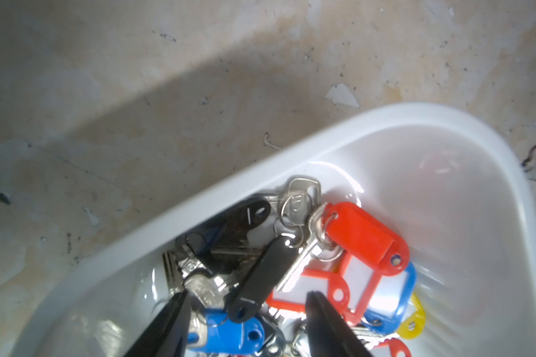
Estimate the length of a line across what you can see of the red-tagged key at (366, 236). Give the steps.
Physical size ≈ 2.2 cm
Opposite edges: (353, 255), (378, 220)
Size in the image = √((378 − 353)² + (255 − 220)²) = 43 px
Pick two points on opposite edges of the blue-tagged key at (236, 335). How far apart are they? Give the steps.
Physical size ≈ 3.2 cm
Opposite edges: (207, 331), (264, 340)
Size in the image = √((264 − 207)² + (340 − 331)²) = 58 px
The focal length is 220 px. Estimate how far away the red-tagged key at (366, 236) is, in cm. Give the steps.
Depth = focal length × physical size / size in the image = 220 × 2.2 / 43 = 11.3 cm
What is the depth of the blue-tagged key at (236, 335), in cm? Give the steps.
Depth = focal length × physical size / size in the image = 220 × 3.2 / 58 = 12.1 cm
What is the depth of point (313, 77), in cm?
11.7
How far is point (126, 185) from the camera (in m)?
0.111
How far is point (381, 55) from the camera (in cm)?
12.1
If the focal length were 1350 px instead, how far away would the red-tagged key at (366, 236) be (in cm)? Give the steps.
Depth = focal length × physical size / size in the image = 1350 × 2.2 / 43 = 69.1 cm
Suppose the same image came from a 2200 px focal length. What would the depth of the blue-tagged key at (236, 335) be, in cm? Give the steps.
Depth = focal length × physical size / size in the image = 2200 × 3.2 / 58 = 121.4 cm
